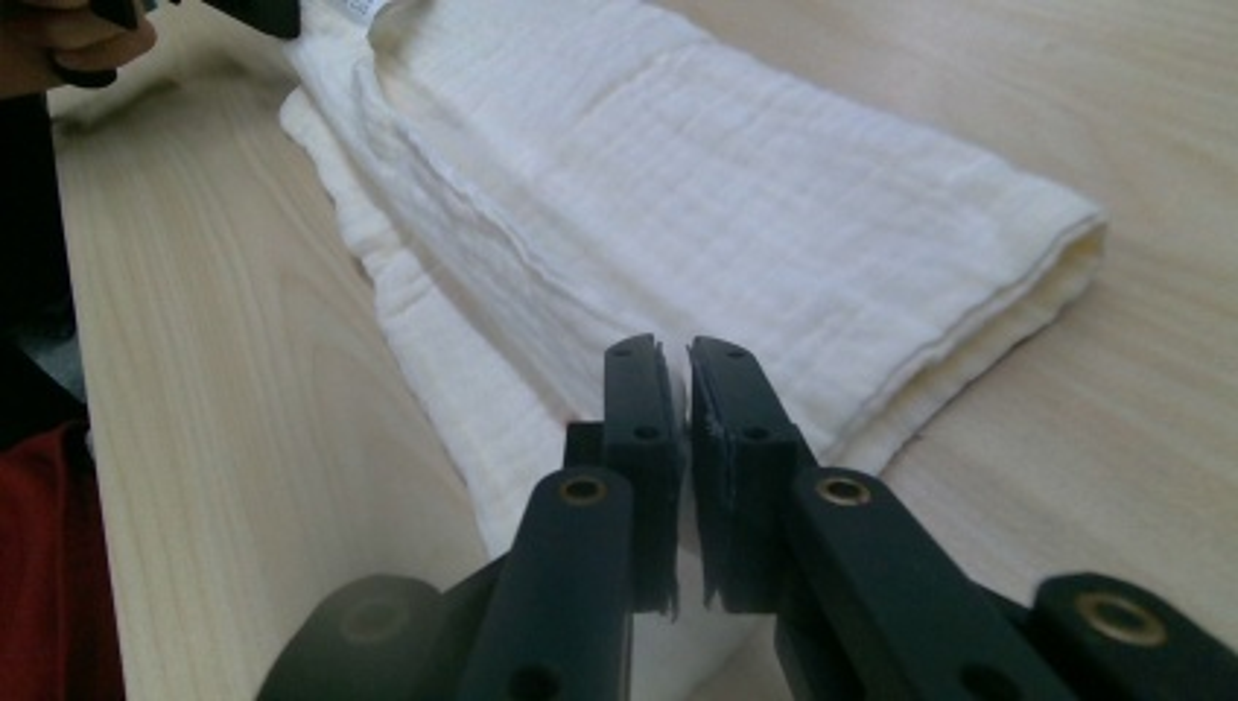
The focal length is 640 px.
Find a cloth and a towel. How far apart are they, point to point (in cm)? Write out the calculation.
Cloth: pixel (56, 617), depth ~ 20.9 cm
Towel: pixel (602, 185), depth ~ 18.0 cm
Difference across the image ~ 22.6 cm
Depth difference = 20.9 - 18.0 = 2.9 cm
Total distance = sqrt(difference across the image**2 + depth difference**2) = sqrt(22.6**2 + 2.9**2) = 22.8 cm
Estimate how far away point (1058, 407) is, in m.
0.119
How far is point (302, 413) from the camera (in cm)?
17.0
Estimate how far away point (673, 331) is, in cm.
13.7
